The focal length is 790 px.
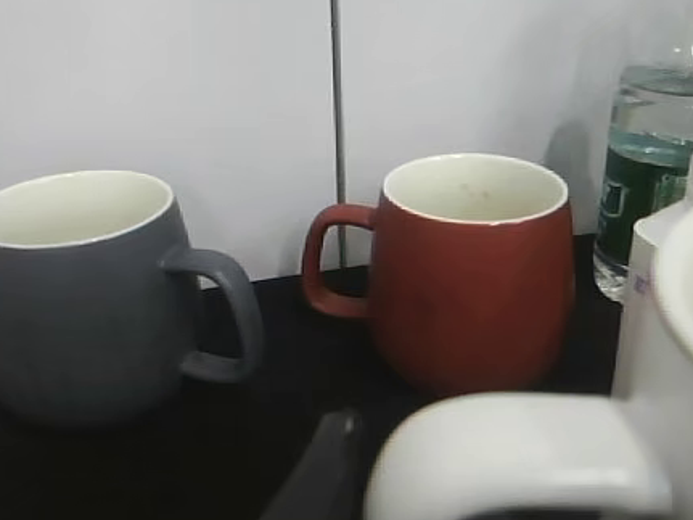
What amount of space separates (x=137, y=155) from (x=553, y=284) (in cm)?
20.5

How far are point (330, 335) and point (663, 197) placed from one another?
167 millimetres

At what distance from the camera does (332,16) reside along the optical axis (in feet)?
1.252

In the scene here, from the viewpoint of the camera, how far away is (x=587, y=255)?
44.5cm

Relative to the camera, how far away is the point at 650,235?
0.262 meters

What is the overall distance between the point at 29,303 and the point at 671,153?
0.915 feet

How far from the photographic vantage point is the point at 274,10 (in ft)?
1.220

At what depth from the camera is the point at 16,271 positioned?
29.1 centimetres

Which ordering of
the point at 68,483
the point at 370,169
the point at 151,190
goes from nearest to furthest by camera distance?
the point at 68,483 → the point at 151,190 → the point at 370,169

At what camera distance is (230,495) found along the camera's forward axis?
0.281 m

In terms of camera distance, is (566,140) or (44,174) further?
(566,140)

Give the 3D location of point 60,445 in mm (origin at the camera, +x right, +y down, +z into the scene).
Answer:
(-110, 71, 308)

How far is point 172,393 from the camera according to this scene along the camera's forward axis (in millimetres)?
329

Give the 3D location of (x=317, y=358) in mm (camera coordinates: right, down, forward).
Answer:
(-13, 44, 356)

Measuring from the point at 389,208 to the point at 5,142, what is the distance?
182 millimetres

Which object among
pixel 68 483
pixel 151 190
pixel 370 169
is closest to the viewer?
pixel 68 483

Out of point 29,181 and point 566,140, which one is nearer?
point 29,181

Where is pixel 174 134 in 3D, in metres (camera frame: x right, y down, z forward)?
(-0.083, -0.061, 0.385)

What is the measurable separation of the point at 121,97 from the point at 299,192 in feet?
0.327

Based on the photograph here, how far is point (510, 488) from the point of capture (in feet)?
0.246

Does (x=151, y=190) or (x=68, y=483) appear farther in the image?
(x=151, y=190)

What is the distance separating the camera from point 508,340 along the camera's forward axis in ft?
1.025

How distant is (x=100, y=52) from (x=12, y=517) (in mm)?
200
